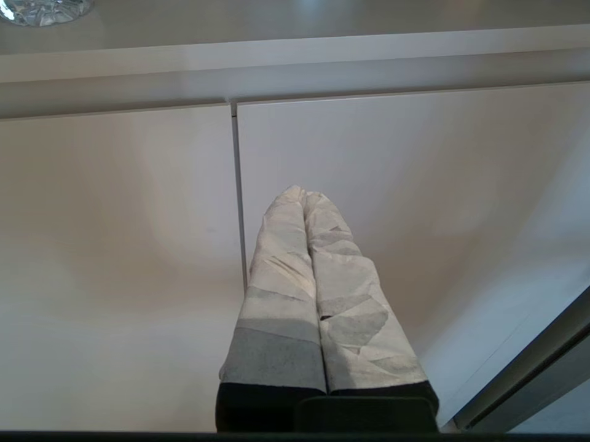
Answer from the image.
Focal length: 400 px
The camera sees point (x=164, y=51) at a depth of 268 mm.
Looking through the camera, point (x=111, y=178) is about 330 mm away.
The depth of point (x=469, y=327) is 697 mm.
Point (x=158, y=306) appears at a camera distance of 474 mm.
Between point (x=588, y=369) and point (x=480, y=135), the one lying at greater depth is point (x=588, y=369).
Seen from the camera, point (x=408, y=188) lies at a depth of 411 mm.
The distance separating point (x=588, y=369) and point (x=111, y=178) is roughly 827 mm.
